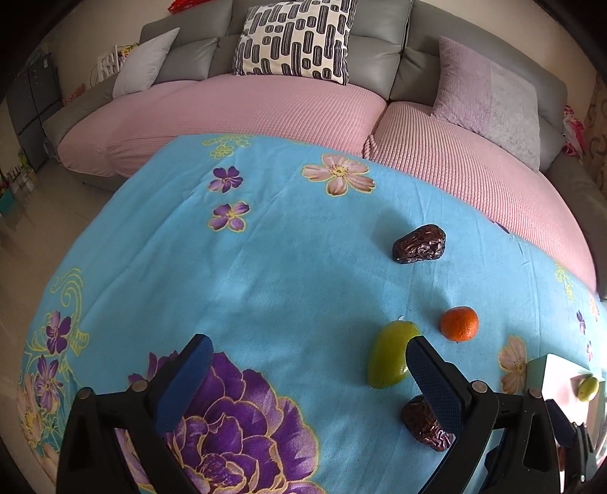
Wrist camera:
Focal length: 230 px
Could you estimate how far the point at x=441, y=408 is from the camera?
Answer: 6.8 cm
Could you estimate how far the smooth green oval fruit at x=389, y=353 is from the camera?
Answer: 14.0 cm
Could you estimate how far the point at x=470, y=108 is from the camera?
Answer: 40.3 cm
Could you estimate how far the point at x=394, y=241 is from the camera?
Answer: 22.1 cm
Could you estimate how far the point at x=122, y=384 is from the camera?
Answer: 12.5 cm
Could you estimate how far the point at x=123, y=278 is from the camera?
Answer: 17.2 cm
